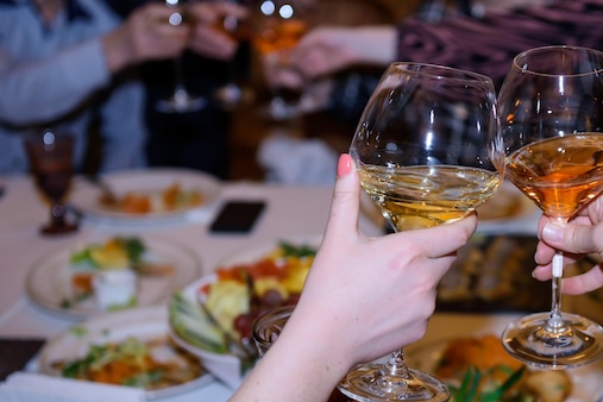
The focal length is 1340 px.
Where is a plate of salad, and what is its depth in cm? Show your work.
Position in the image: (104, 256)
Edge pixels: (25, 286), (198, 259)
Apparent size = sqrt((198 - 25)**2 + (286 - 259)**2) = 175 px
Real size ~ 21.4 cm
Depth = focal length * real size / apparent size = 1340 * 21.4 / 175 = 163.9 cm
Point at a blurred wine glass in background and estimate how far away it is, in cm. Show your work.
Position in the image: (52, 173)
Edge pixels: (45, 129), (60, 233)
Apparent size = sqrt((60 - 45)**2 + (233 - 129)**2) = 105 px
Real size ~ 14.0 cm
Depth = focal length * real size / apparent size = 1340 * 14.0 / 105 = 178.7 cm
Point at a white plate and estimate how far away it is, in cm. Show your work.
Position in the image: (495, 324)
Edge pixels: (428, 333), (600, 397)
Apparent size = sqrt((600 - 428)**2 + (397 - 333)**2) = 184 px
Real size ~ 18.6 cm
Depth = focal length * real size / apparent size = 1340 * 18.6 / 184 = 135.5 cm
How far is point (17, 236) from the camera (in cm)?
174.6
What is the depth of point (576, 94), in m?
1.055
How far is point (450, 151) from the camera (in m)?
1.021
